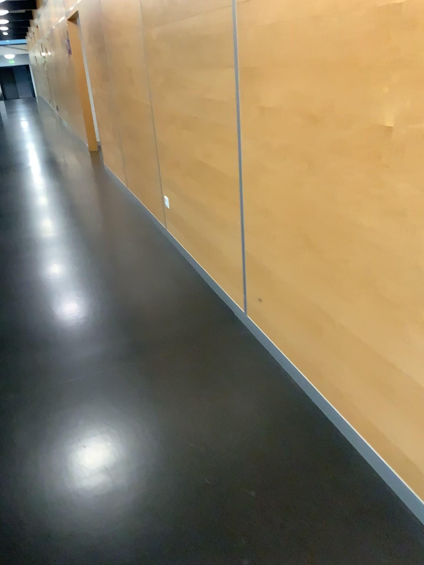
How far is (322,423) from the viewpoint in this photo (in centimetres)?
189

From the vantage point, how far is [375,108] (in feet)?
4.25

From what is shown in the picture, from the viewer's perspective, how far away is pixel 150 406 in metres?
2.07

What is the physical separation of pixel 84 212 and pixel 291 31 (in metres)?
3.65

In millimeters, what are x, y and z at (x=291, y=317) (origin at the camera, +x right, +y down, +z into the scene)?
(356, 184, 2074)

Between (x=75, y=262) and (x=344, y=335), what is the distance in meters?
2.50

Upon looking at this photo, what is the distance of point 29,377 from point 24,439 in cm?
43

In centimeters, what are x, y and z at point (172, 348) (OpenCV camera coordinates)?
(-21, 38, 248)

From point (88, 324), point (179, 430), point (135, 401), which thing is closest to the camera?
point (179, 430)

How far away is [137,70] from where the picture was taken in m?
3.76

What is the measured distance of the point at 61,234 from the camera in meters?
4.28

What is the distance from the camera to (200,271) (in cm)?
328

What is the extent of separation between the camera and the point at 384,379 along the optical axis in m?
1.51

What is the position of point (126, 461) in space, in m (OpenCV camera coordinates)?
(-0.33, 0.71, 1.79)

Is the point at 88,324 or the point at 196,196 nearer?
the point at 88,324

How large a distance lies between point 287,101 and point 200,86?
94cm

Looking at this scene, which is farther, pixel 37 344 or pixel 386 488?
pixel 37 344

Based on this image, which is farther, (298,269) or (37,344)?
(37,344)

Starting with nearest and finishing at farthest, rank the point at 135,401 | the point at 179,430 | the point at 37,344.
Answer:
the point at 179,430 → the point at 135,401 → the point at 37,344

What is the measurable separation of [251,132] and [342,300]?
2.85 feet

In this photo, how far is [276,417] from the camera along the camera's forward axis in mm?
1955

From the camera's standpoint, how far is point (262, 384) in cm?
216

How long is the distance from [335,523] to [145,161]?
10.8ft
